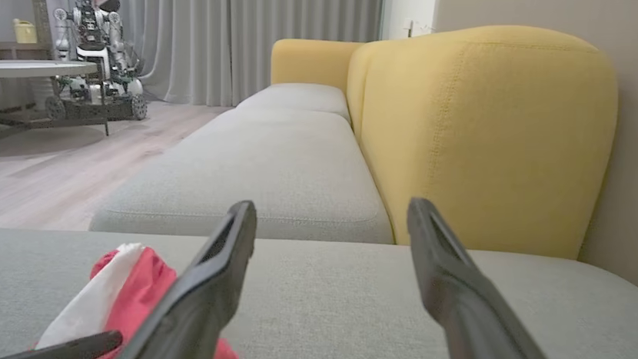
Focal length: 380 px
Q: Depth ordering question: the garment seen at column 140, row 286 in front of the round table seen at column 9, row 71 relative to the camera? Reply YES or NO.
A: YES
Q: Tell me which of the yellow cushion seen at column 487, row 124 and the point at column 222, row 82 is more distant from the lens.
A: The point at column 222, row 82.
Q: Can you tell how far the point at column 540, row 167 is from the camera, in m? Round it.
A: Around 0.58 m.
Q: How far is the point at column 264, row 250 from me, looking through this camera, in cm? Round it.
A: Depth: 48 cm.
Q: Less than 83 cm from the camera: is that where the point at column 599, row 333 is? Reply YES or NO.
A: YES
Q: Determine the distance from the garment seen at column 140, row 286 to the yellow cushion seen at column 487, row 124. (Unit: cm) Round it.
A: roughly 51 cm
